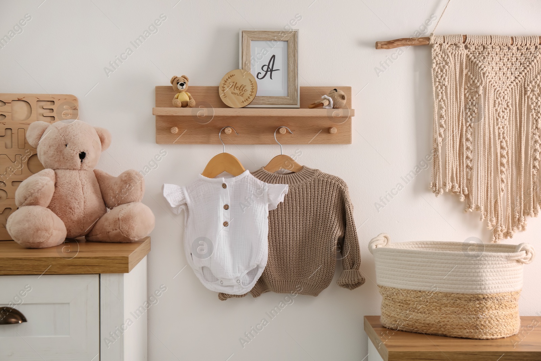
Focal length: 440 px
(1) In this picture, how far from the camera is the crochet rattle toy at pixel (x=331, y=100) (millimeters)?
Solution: That's 1069 millimeters.
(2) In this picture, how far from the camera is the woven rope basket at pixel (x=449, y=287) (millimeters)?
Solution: That's 957 millimeters.
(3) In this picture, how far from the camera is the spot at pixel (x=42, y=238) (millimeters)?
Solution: That's 910 millimeters.
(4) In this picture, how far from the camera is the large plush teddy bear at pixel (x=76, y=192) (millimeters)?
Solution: That's 994 millimeters.
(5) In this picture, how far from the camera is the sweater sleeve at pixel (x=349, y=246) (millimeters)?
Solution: That's 1073 millimeters.
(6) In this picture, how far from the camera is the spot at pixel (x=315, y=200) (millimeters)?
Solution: That's 1082 millimeters.
